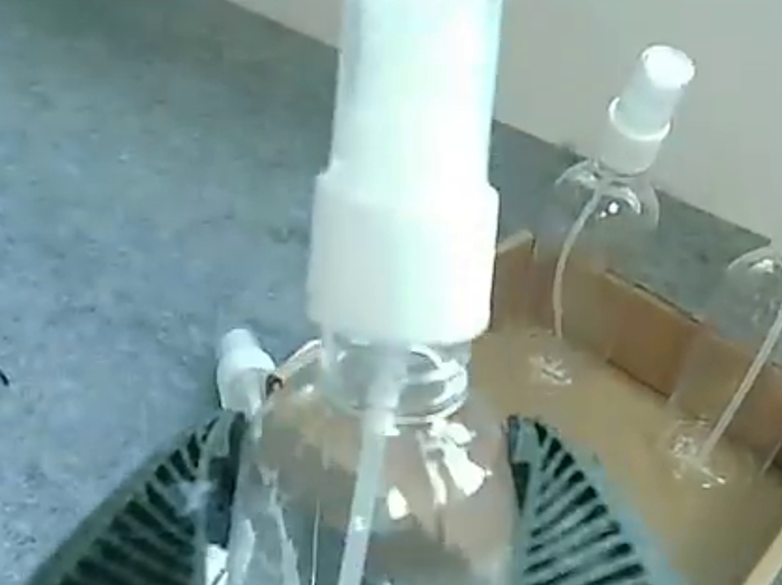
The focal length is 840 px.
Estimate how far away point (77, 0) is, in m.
0.631
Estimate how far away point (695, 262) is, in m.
0.448
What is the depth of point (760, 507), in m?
0.313
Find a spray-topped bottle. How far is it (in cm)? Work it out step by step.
Position in the image: (599, 217)
Endpoints: (561, 175), (657, 211)
Size in pixels = sqrt((657 - 561)**2 + (211 - 175)**2) = 103 px
Actual size ~ 3.7 cm
Depth = focal length * actual size / size in pixels = 840 * 3.7 / 103 = 30.2 cm
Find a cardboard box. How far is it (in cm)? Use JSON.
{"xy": [728, 535], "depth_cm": 30.1}
